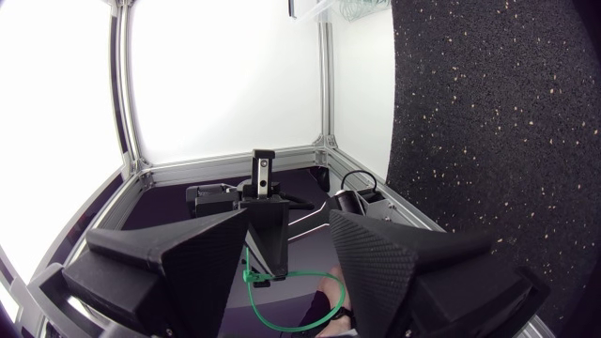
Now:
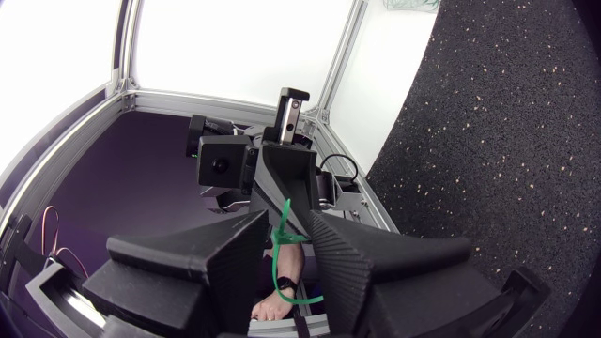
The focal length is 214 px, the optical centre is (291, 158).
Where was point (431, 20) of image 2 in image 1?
[389, 16]
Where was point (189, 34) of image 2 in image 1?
[183, 104]
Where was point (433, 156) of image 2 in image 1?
[436, 139]
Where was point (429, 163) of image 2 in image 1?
[435, 147]
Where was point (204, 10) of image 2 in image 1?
[190, 79]
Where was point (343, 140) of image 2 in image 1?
[354, 157]
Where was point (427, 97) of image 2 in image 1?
[412, 88]
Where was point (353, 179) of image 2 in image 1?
[375, 189]
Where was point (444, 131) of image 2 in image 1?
[437, 112]
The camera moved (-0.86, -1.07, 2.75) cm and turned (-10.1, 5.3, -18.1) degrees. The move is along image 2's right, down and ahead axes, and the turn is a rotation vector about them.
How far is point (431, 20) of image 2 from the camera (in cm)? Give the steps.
In image 1: (389, 16)
Lens distortion: too large to triangulate
Depth ≈ 31.8 cm
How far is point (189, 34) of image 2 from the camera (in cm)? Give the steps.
In image 1: (183, 104)
Lens distortion: too large to triangulate
Depth ≈ 55.3 cm
